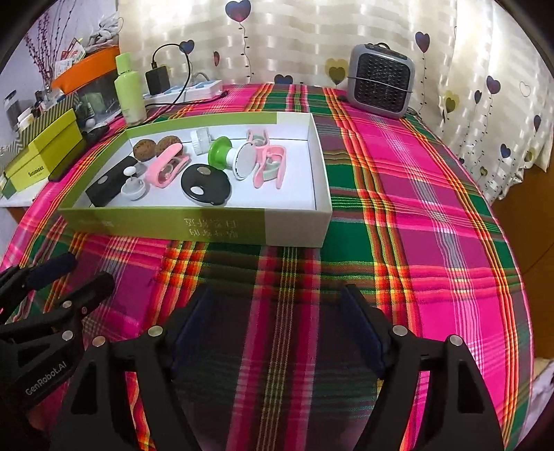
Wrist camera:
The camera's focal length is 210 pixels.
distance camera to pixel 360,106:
30.7 cm
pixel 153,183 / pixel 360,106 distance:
34.5 cm
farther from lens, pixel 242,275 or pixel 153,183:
Pixel 153,183
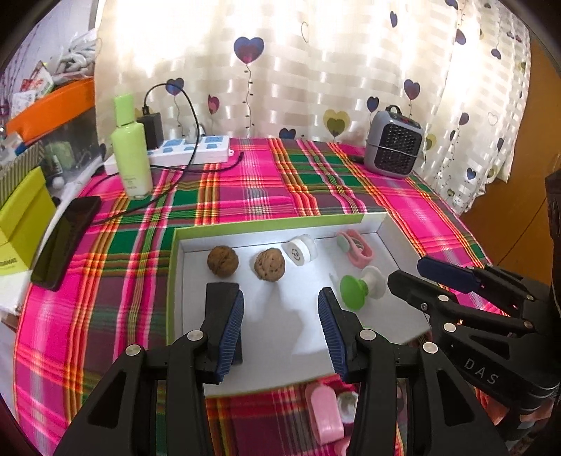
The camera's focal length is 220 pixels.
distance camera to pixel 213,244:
20.8 cm
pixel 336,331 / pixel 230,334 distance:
4.4 cm
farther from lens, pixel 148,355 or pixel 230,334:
Pixel 230,334
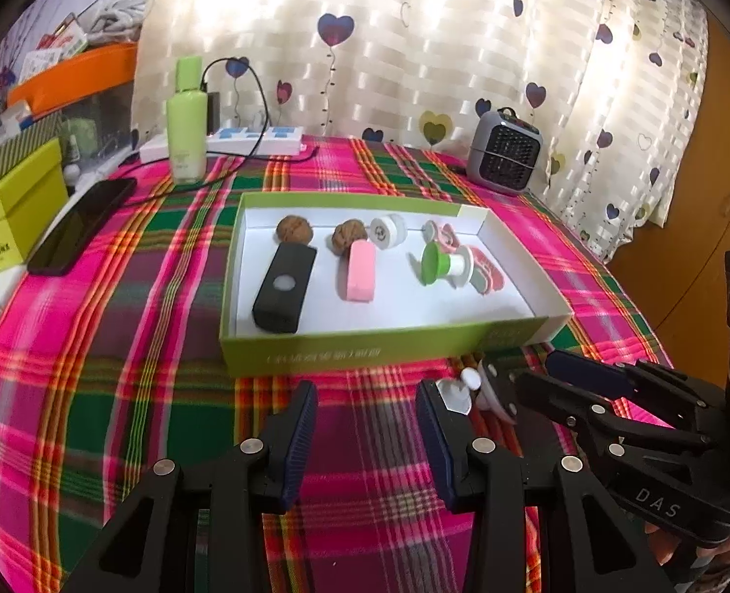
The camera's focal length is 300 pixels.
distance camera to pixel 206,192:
28.0 cm
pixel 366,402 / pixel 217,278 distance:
13.3 cm
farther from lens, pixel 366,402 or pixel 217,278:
Pixel 217,278
